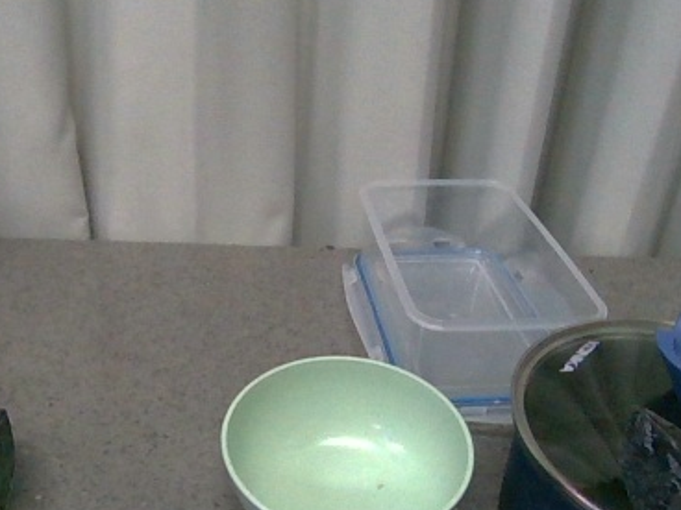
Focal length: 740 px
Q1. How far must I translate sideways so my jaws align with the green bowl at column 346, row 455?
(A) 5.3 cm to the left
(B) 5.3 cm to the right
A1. (B) 5.3 cm to the right

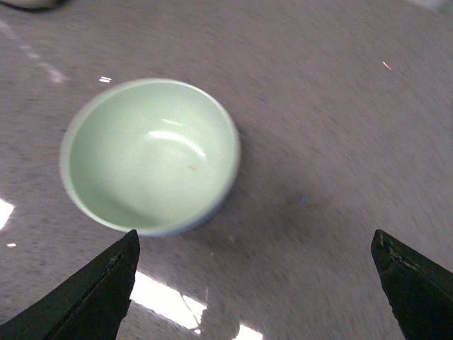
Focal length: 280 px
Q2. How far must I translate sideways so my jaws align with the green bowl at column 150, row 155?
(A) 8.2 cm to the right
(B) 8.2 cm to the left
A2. (B) 8.2 cm to the left

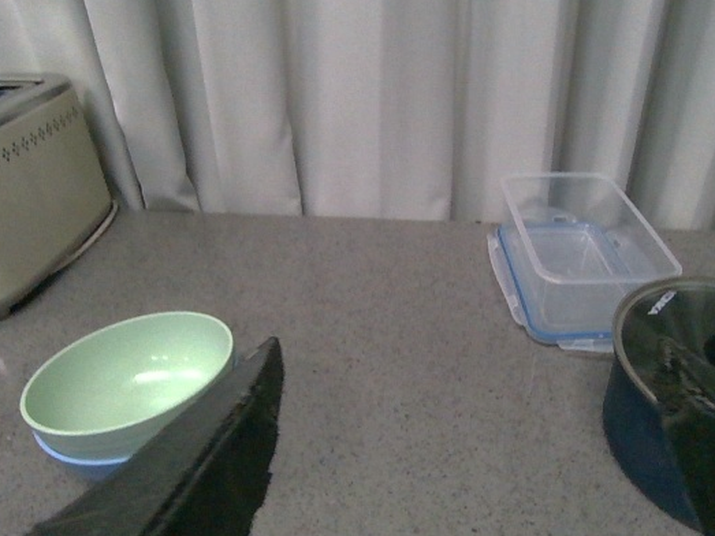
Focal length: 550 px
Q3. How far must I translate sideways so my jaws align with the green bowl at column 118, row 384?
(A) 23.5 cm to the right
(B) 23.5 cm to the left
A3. (B) 23.5 cm to the left

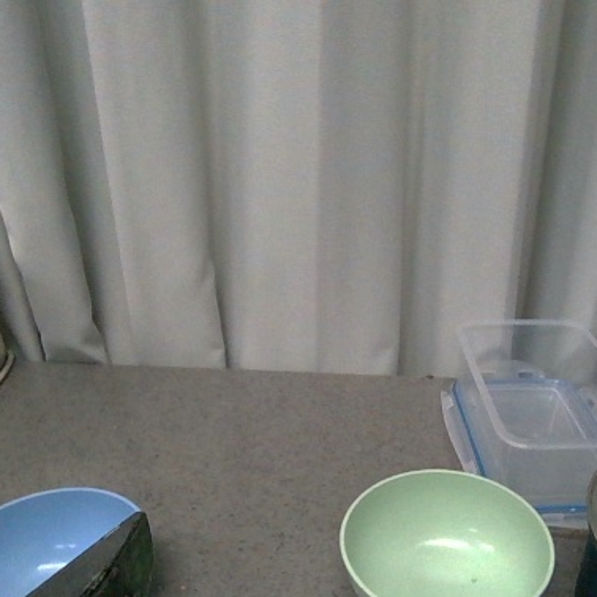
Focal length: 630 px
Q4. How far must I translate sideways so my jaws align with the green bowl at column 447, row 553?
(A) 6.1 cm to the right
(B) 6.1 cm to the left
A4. (A) 6.1 cm to the right

